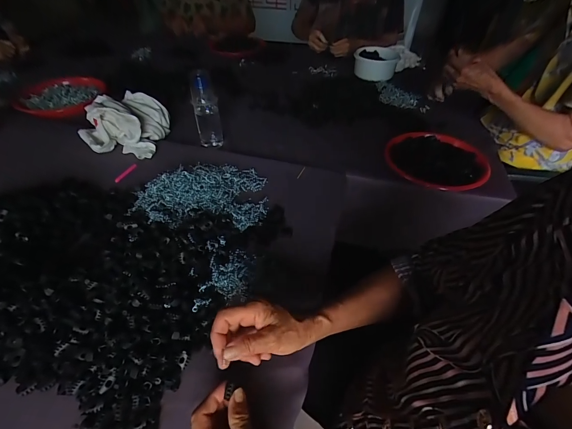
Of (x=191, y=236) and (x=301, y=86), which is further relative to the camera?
(x=301, y=86)

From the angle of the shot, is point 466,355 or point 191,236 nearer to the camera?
point 466,355

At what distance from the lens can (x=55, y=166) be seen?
0.678 metres

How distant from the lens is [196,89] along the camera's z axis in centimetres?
67.3

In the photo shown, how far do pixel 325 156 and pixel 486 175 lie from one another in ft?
1.356

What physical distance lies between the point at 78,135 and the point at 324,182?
62.9 cm

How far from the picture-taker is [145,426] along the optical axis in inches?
13.29

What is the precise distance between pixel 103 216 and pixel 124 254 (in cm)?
14.7

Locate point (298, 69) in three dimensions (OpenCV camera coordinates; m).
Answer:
(0.049, -0.583, 1.178)

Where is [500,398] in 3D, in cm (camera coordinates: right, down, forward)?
(13.3, 11.4, 18.5)

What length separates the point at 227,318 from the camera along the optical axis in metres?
0.332

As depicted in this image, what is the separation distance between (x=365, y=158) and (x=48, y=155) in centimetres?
83.4

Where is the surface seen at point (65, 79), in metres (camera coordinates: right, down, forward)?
(-0.756, -0.462, 1.002)

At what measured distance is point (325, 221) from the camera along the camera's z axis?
2.244 feet

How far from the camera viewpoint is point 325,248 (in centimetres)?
51.2

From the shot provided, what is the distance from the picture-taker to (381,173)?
69.8cm

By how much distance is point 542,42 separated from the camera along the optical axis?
810 millimetres

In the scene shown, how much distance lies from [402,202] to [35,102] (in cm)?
114.4

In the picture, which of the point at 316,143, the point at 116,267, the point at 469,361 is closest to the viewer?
the point at 469,361

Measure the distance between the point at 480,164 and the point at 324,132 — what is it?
0.399 metres

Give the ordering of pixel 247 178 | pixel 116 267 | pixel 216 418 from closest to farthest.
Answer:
pixel 216 418
pixel 116 267
pixel 247 178

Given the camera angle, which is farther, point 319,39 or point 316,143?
point 319,39

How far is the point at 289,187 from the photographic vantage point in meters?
0.659
